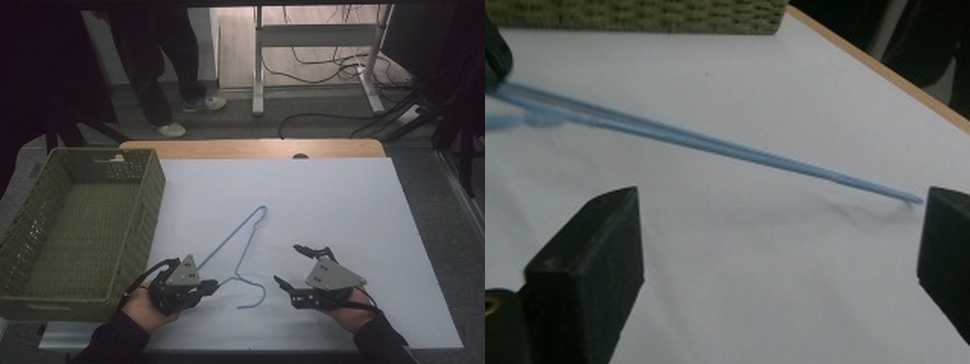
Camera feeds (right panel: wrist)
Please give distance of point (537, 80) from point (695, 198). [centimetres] 14 cm.
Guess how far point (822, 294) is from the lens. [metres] 0.20 m.
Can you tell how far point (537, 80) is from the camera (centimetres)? 28 cm.
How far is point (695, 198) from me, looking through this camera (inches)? 9 in.
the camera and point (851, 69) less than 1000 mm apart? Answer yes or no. Yes.
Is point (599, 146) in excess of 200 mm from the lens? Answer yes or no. Yes.
